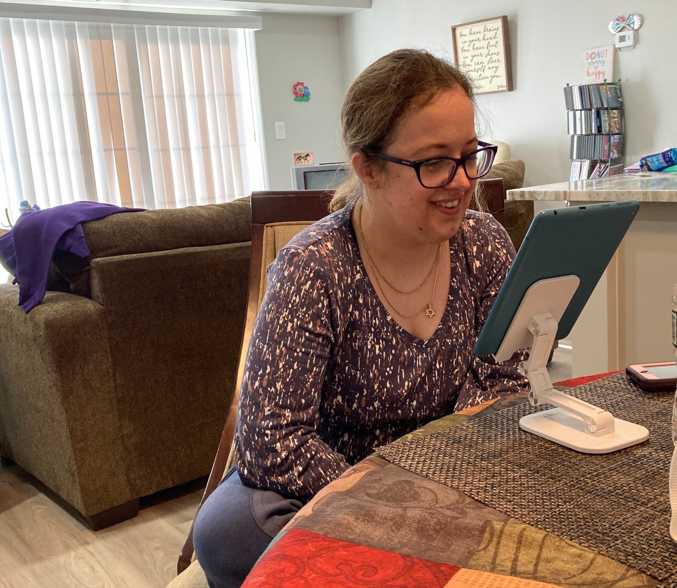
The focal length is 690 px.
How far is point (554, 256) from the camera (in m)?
0.817
